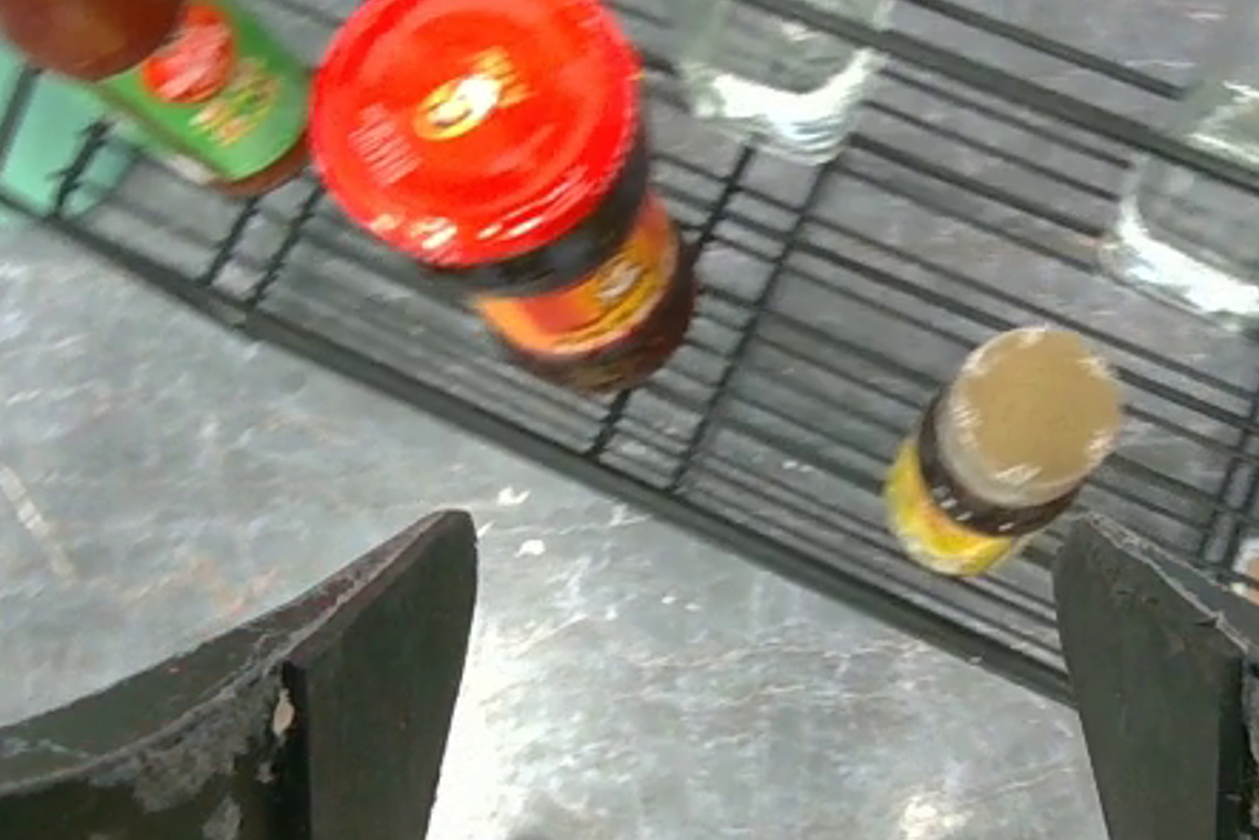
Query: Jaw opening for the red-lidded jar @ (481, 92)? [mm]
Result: 59
